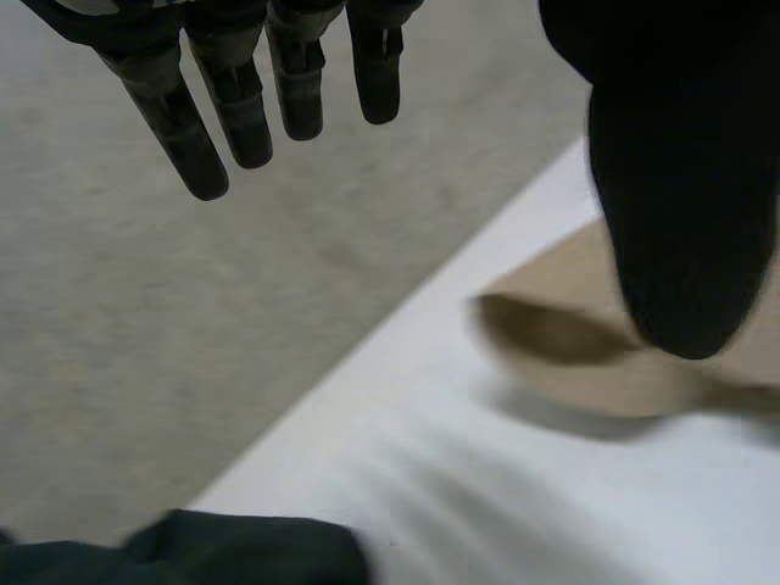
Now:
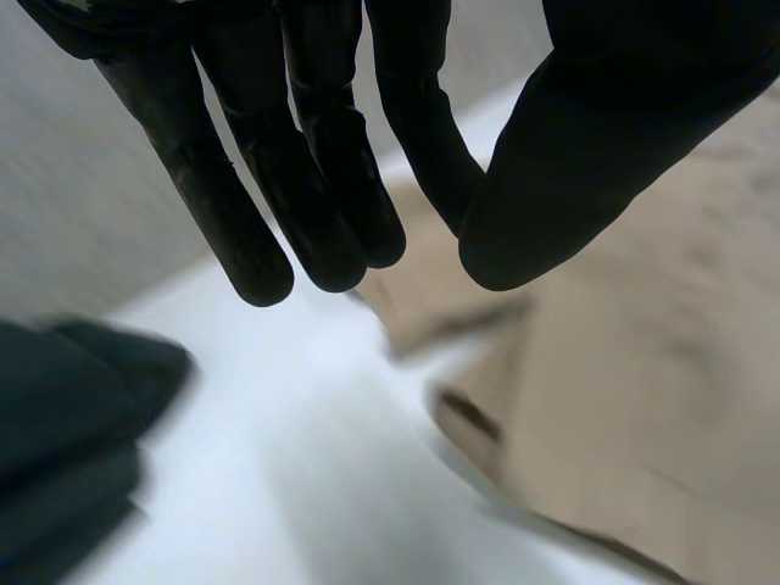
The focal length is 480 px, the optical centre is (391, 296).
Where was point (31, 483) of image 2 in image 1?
out of view
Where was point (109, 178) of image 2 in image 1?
[187, 313]
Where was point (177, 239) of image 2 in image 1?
[274, 370]
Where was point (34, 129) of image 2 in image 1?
[98, 273]
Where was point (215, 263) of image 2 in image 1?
[326, 390]
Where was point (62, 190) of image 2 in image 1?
[136, 339]
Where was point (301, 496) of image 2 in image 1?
out of view
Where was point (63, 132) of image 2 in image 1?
[131, 269]
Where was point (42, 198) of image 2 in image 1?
[113, 353]
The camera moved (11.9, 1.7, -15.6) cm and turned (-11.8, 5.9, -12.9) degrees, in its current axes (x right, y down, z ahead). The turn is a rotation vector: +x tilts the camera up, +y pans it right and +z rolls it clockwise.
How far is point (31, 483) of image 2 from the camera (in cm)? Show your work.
Same point in image 1: out of view, so can't triangulate
Estimated depth ≈ 32.1 cm
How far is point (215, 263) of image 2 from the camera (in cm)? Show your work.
Same point in image 1: (326, 390)
Lens distortion: small
With the camera's turn undone = (326, 390) rotated by (11.8, -5.9, 12.9) degrees = (268, 269)
Disparity in x = 268 − 215 = 53 px
Pixels from centre = 268 − 391 = -123 px
Depth = (focal length × move right − pixels from centre × move ahead) ÷ disparity = (480 × 11.9 − (-123) × (-15.6)) ÷ 53 = (5712 − 1918.8) ÷ 53 = 3793.2 ÷ 53 = 71.6 cm
